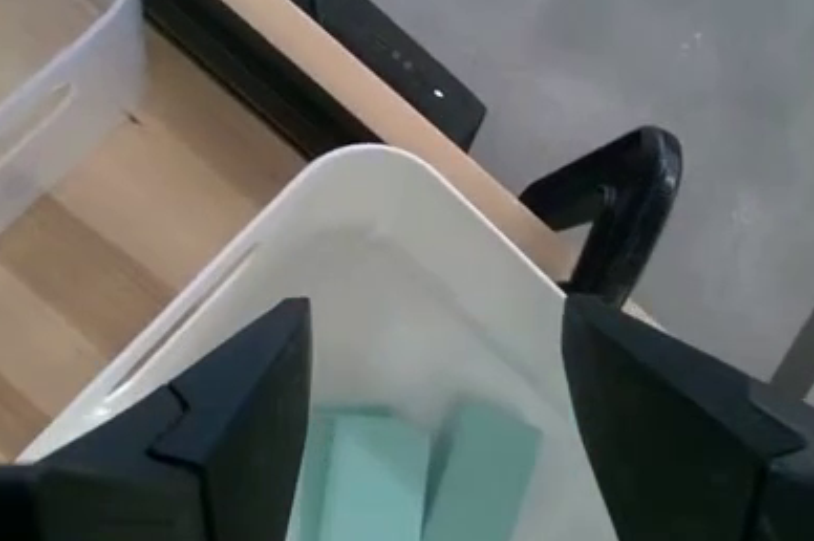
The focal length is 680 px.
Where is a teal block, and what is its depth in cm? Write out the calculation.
Pixel: (489, 443)
Opposite edges: (431, 486), (520, 513)
Apparent span = √((520 - 431)² + (513 - 486)²) = 93 px
True span ≈ 3.1 cm
Depth = focal length · true span / apparent span = 680 · 3.1 / 93 = 22.7 cm
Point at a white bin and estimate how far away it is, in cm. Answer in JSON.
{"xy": [435, 303], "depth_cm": 25.2}
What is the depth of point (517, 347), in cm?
24.7
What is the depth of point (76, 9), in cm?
25.7
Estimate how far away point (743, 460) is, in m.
0.061
